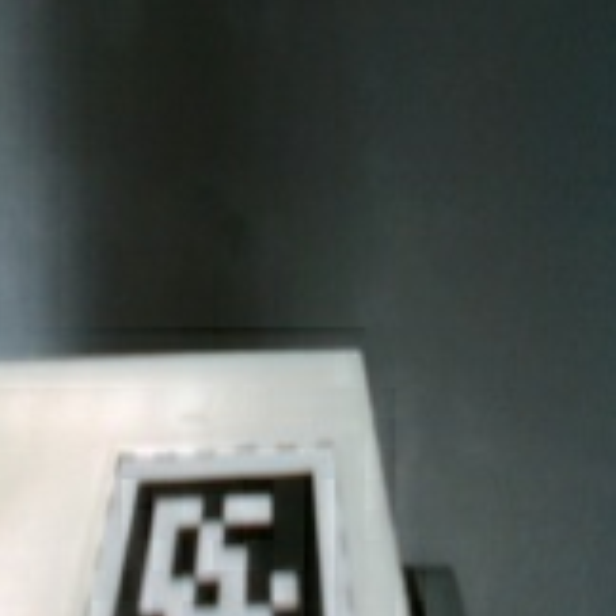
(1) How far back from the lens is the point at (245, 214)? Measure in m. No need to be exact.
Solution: 0.14
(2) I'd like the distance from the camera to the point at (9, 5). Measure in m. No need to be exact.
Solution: 0.13
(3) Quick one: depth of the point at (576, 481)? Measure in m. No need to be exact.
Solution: 0.16
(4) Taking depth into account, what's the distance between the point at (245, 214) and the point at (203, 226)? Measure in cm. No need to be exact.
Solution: 1
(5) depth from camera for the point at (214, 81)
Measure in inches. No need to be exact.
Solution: 5
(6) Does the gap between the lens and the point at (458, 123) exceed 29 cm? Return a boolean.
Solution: false
